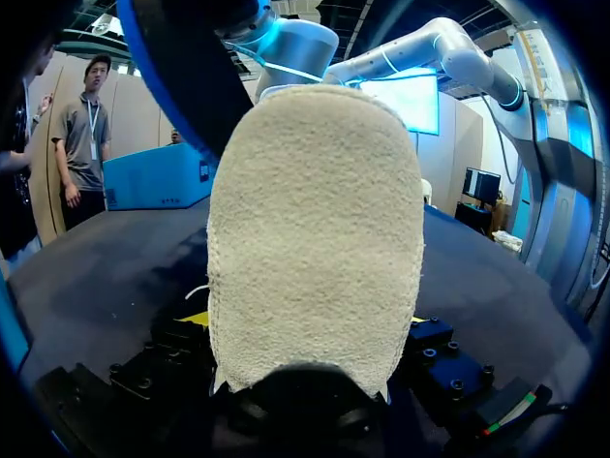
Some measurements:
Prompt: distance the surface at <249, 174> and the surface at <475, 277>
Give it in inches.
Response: 10.7 in.

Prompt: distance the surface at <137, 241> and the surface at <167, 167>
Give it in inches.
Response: 7.9 in.

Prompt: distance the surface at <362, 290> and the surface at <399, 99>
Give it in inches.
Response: 78.7 in.

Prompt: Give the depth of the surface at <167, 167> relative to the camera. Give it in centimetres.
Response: 35.2 cm.

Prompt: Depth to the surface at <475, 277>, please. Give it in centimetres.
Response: 18.2 cm.

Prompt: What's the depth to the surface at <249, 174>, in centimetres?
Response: 4.9 cm.

